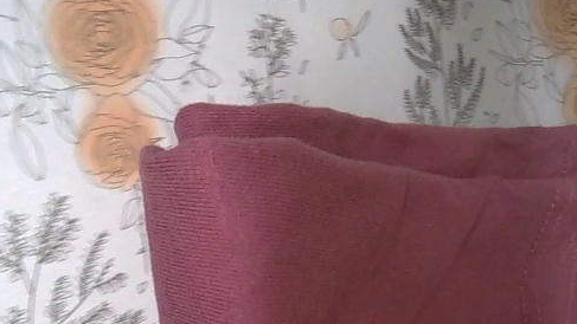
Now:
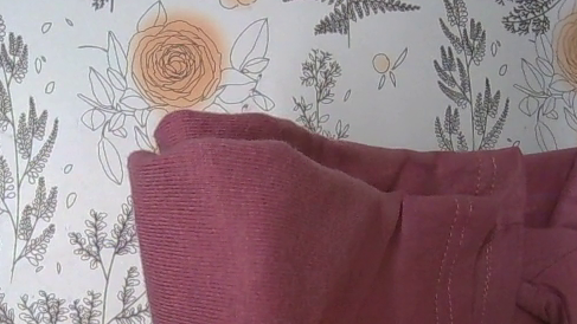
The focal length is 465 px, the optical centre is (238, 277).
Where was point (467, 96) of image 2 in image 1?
[438, 65]
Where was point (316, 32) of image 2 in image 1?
out of view
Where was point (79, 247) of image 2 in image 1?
out of view
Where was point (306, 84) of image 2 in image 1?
[254, 55]
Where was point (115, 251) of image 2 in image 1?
[38, 259]
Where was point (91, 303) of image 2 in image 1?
[14, 322]
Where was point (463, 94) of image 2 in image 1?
[434, 62]
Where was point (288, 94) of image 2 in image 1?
[235, 67]
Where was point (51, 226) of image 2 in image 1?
out of view
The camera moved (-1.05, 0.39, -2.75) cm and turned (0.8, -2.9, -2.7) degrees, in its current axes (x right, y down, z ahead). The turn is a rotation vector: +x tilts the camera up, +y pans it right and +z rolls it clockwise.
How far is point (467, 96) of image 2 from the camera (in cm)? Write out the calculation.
Match in image 1: (438, 65)
Lens distortion: small
Without the rotation = (438, 65) rotated by (-0.8, 2.9, 2.7) degrees = (475, 78)
Disparity in y = 78 - 96 = -18 px
Pixels from centre = 78 - 277 = -199 px
Depth = (focal length * move down - pixels from centre * move ahead) / disparity = (465 * 0.39 - (-199) * (-2.75)) / (-18) = (181.35 - 547.25) / (-18) = -365.9 / (-18) = 20.3 cm
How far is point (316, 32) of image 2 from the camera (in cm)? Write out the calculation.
Match in image 1: out of view, so can't triangulate
Depth by eye ≈ 20.2 cm
